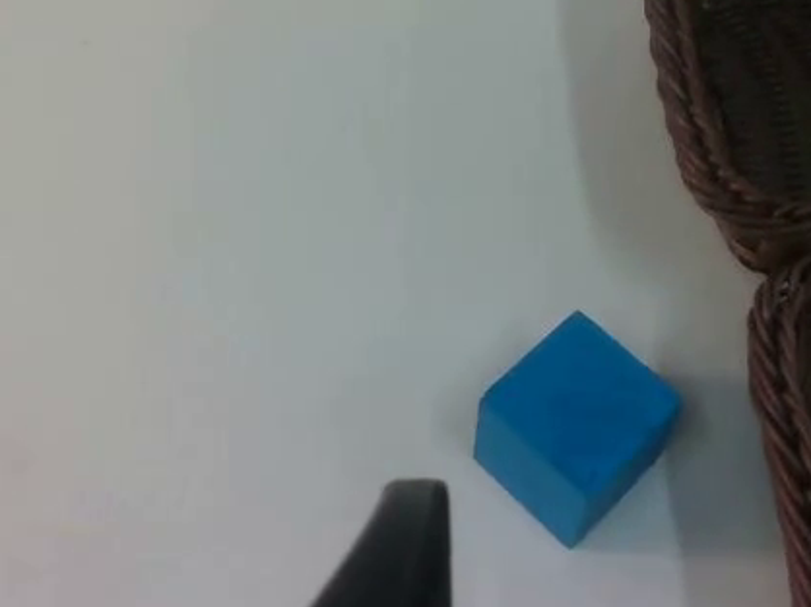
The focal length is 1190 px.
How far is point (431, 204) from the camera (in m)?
0.490
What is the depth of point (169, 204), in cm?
48.4
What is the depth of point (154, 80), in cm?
52.1
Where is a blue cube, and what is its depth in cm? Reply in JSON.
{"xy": [575, 421], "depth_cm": 38.6}
